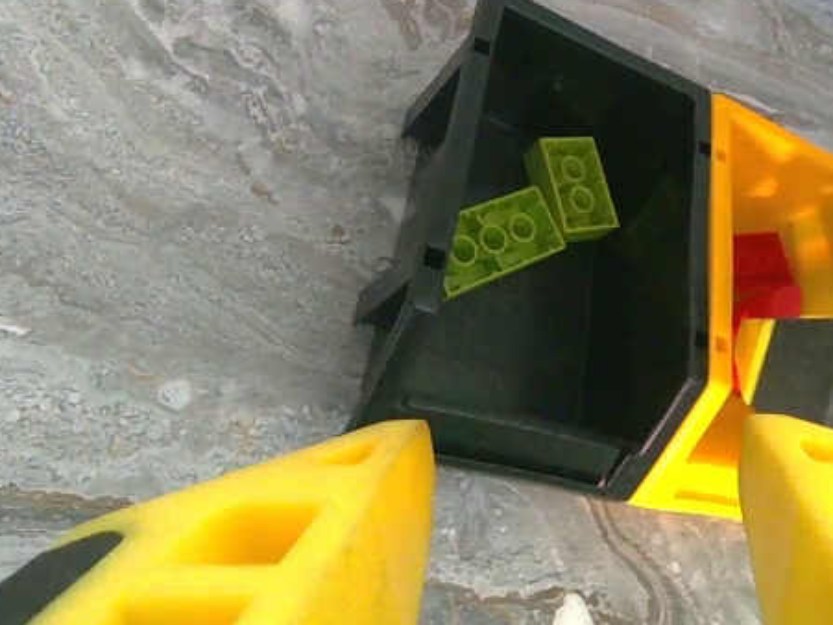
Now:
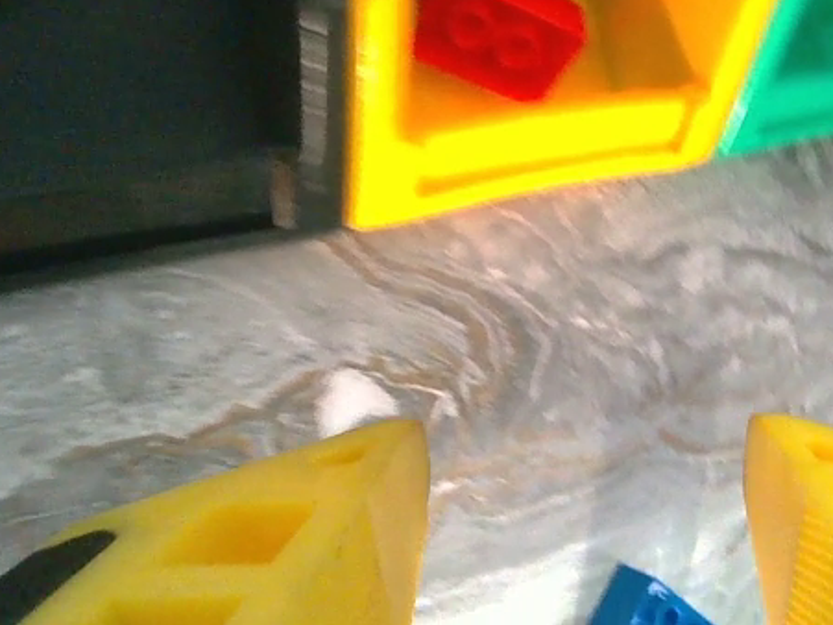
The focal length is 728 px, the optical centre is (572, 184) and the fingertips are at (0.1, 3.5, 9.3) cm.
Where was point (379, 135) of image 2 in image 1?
[677, 455]
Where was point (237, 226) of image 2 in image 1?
[580, 477]
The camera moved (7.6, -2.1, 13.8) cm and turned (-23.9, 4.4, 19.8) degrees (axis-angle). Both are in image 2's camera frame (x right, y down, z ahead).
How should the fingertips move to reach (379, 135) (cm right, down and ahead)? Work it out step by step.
Match in image 1: (677, 455)
Lens distortion: small
Without the rotation = (677, 455) rotated by (23.9, -4.4, -19.8) degrees = (646, 106)
Shift in x = 646 - 379 = 267 px
Pixels from centre = 646 - 572 = 74 px
Depth = (focal length * move right - pixels from centre * move ahead) / shift = (728 * 7.6 - 74 * 13.8) / 267 = (5532.8 - 1021.2) / 267 = 4511.6 / 267 = 16.9 cm
Right of the camera = (x - centre x) * depth / focal length = (379 - 572) * 16.9 / 728 = -4.5 cm
Down from the camera = (y - centre y) * depth / focal length = (135 - 184) * 16.9 / 728 = -1.1 cm
From the fingertips = (right, down, depth) - fingertips = (-4.5, -1.1, 16.9) - (0.1, 3.5, 9.3) = (-4.6, -4.6, 7.6) cm
Between the fingers? no
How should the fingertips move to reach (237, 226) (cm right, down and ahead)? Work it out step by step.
Match in image 1: (580, 477)
Lens distortion: small
Without the rotation = (580, 477) rotated by (23.9, -4.4, -19.8) degrees = (567, 155)
Shift in x = 567 - 237 = 330 px
Pixels from centre = 567 - 572 = -5 px
Depth = (focal length * move right - pixels from centre * move ahead) / shift = (728 * 7.6 - (-5) * 13.8) / 330 = (5532.8 - (-69)) / 330 = 5601.8 / 330 = 17.0 cm
Right of the camera = (x - centre x) * depth / focal length = (237 - 572) * 17.0 / 728 = -7.8 cm
Down from the camera = (y - centre y) * depth / focal length = (226 - 184) * 17.0 / 728 = 1.0 cm
From the fingertips = (right, down, depth) - fingertips = (-7.8, 1.0, 17.0) - (0.1, 3.5, 9.3) = (-7.9, -2.5, 7.7) cm
Between the fingers? no
